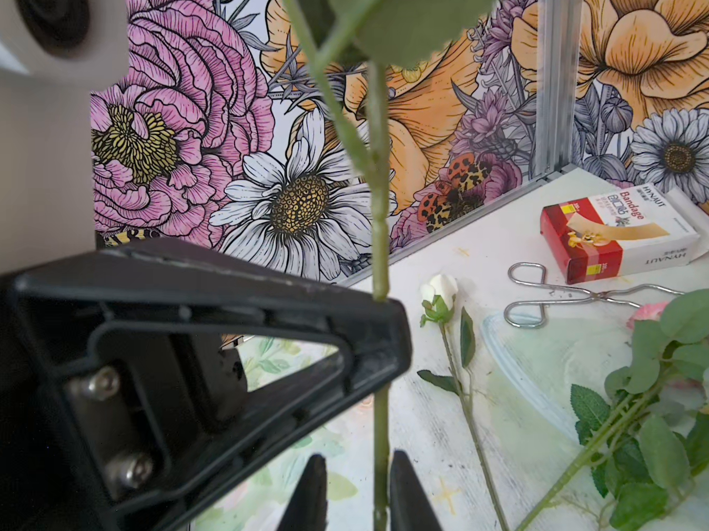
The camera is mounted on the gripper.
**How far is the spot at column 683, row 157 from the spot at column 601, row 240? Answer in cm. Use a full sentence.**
The estimated distance from the spot at column 601, row 240 to the spot at column 683, row 157 is 15.5 cm.

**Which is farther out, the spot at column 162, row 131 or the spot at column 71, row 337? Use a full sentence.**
When the spot at column 162, row 131 and the spot at column 71, row 337 are compared by camera distance, the farther is the spot at column 162, row 131.

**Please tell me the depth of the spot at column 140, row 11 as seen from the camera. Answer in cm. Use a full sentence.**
From where the picture was taken, the spot at column 140, row 11 is about 37.1 cm away.

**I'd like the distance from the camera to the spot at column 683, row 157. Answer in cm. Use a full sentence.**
The camera sees the spot at column 683, row 157 at a depth of 44.3 cm.

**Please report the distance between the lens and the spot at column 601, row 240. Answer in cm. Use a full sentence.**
From the viewpoint of this photo, the spot at column 601, row 240 is 42.4 cm away.

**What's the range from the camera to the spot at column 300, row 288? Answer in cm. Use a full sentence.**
The camera sees the spot at column 300, row 288 at a depth of 8.3 cm.

